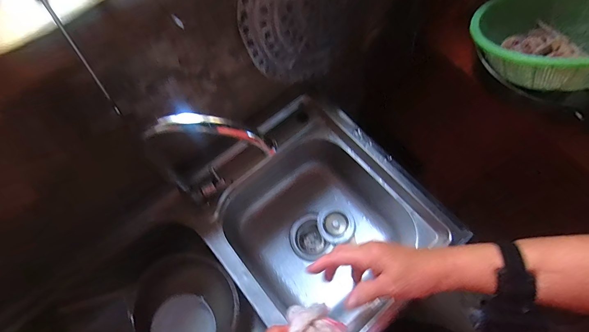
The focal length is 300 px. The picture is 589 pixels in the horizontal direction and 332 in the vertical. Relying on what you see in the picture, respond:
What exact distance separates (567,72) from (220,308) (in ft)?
2.528

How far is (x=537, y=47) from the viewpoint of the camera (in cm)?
57.4

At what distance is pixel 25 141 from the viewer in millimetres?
352

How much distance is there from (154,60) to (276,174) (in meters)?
0.427

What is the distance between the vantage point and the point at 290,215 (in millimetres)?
733

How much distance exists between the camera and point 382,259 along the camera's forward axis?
1.148 feet

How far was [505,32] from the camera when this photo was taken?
665 mm

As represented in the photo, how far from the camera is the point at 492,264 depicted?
0.322 meters

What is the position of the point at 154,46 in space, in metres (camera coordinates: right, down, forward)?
(-0.170, -0.145, 0.368)

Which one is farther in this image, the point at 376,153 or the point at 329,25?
the point at 376,153

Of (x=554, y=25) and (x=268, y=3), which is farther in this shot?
(x=554, y=25)

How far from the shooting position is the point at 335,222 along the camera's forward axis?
28.11 inches

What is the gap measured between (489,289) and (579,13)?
0.619 meters

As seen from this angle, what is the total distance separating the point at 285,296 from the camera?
640 mm

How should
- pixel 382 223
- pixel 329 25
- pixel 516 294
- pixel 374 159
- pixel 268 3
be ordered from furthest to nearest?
pixel 382 223, pixel 374 159, pixel 329 25, pixel 268 3, pixel 516 294

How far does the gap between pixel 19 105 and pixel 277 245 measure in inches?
20.64

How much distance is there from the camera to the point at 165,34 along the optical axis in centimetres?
36.7

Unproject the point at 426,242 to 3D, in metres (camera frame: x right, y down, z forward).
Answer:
(0.246, 0.143, 0.563)

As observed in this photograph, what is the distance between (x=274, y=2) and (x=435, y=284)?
1.372 feet

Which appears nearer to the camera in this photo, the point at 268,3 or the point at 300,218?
the point at 268,3

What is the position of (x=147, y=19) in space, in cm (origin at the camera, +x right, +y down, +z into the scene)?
(-16.6, -16.5, 34.0)

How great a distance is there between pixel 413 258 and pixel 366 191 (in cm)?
35.2

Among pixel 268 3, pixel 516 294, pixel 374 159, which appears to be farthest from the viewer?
pixel 374 159
